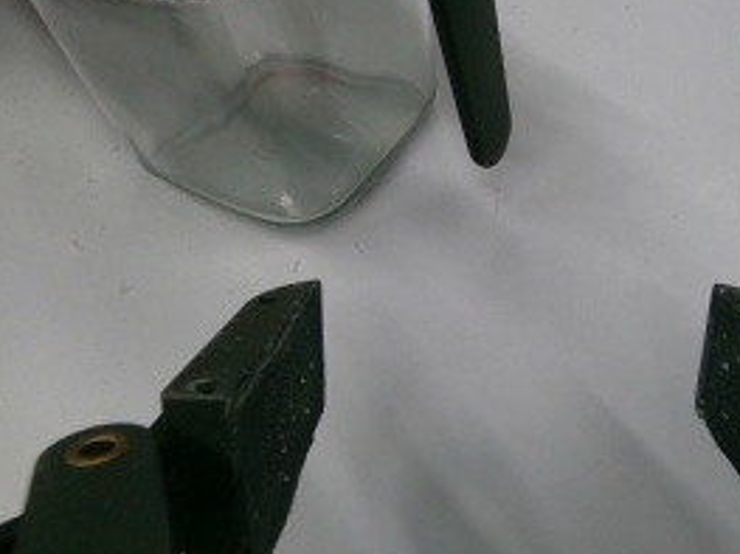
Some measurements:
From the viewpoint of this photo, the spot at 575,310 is 0.136m away.
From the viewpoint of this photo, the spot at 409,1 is 0.220m away.
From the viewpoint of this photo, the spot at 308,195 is 0.171m away.
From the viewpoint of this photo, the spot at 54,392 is 0.148m away.
